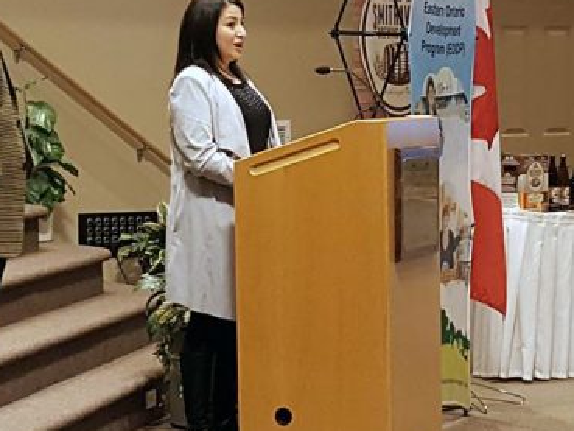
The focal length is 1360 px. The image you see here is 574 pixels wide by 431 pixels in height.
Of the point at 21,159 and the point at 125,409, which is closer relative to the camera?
the point at 21,159

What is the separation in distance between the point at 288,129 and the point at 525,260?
66.4 inches

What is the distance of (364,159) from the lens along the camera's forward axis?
3.83 meters

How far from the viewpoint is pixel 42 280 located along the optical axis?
16.7 ft

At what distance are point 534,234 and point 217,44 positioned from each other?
73.6 inches

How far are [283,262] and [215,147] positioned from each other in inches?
16.1

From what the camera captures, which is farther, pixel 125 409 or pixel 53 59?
pixel 53 59

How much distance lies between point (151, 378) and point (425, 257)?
47.6 inches

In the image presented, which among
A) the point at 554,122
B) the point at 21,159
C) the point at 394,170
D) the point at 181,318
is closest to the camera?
the point at 21,159

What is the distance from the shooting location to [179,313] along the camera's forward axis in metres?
4.61

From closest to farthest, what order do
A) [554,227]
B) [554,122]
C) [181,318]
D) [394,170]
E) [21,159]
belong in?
[21,159] < [394,170] < [181,318] < [554,227] < [554,122]

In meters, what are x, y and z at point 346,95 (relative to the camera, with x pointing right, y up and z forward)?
(0.30, 0.61, 6.92)

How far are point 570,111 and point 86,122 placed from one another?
112 inches

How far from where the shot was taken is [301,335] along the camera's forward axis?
3935 mm

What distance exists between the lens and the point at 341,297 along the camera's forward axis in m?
3.88

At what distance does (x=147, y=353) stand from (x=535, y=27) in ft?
11.2

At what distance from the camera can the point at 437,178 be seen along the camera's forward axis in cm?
412

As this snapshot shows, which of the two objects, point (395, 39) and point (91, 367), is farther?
point (395, 39)

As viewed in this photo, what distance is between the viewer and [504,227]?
542cm

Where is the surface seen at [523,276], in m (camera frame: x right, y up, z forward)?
(0.94, -0.24, 5.43)

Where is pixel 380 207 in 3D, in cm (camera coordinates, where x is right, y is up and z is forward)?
(26, 2, 382)

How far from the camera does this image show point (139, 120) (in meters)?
6.39

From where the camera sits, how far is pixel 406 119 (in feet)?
13.1
